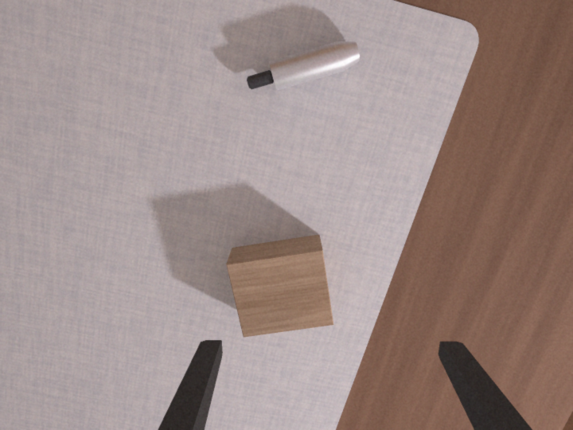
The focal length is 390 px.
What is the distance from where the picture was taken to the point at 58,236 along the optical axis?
19.1 centimetres

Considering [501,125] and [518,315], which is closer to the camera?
[501,125]

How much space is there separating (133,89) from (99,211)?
0.200ft

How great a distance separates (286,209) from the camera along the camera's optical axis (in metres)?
0.186

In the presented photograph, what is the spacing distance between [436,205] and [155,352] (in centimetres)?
16.7

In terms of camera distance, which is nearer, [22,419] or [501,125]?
[501,125]

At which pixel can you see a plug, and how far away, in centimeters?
[307, 65], 15.5 centimeters

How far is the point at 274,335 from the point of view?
0.208 metres

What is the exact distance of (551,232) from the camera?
7.47 inches

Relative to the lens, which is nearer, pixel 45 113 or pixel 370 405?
pixel 45 113

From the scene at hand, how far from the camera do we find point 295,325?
183 millimetres

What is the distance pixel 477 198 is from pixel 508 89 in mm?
50

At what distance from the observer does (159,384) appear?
219mm

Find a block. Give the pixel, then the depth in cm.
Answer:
(280, 286), 17.7 cm

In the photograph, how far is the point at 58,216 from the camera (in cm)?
18.8

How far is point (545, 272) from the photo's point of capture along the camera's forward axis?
0.196 m

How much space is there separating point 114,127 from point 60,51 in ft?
0.121

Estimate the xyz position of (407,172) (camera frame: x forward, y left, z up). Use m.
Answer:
(0.180, -0.057, 0.020)

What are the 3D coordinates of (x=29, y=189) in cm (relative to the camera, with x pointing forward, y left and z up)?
(18.4, 12.2, 1.2)
